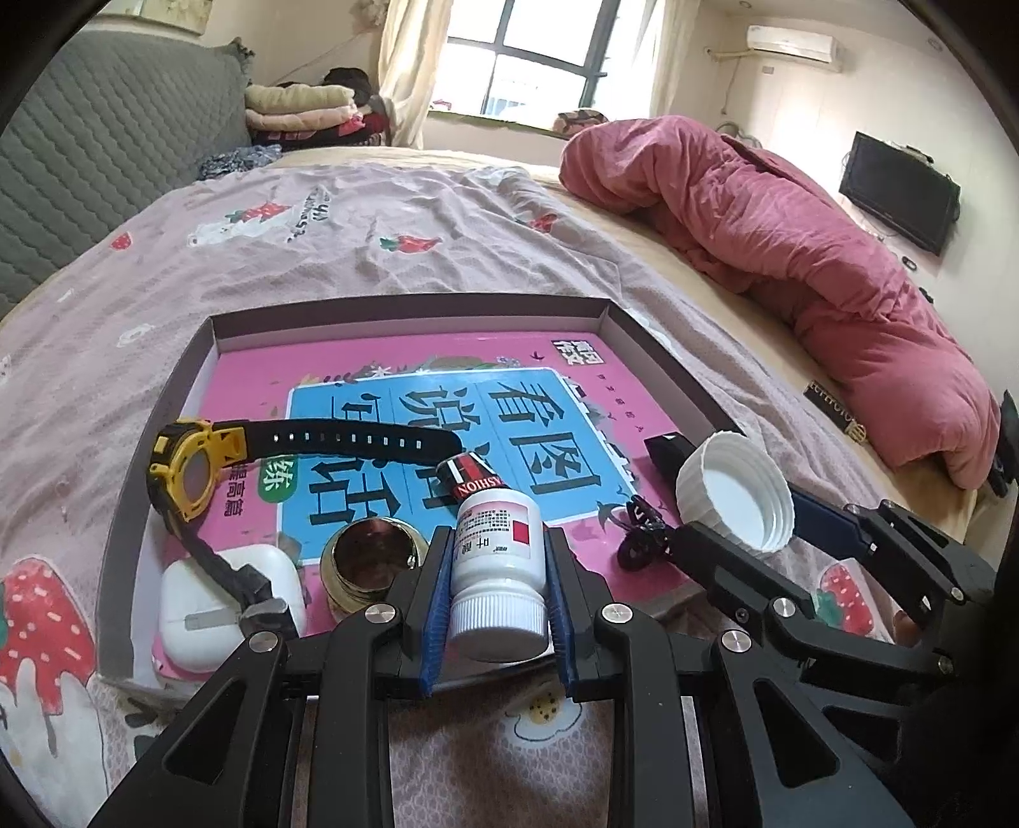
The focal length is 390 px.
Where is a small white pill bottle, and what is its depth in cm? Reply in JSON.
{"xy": [498, 560], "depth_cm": 9.6}
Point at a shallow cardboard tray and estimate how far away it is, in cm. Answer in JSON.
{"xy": [407, 309], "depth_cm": 25.0}
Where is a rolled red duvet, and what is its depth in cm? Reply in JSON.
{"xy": [796, 255], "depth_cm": 39.8}
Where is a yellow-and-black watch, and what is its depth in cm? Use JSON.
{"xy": [191, 471], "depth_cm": 12.2}
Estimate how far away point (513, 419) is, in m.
0.21
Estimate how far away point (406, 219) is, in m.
0.45
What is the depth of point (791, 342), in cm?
50.5
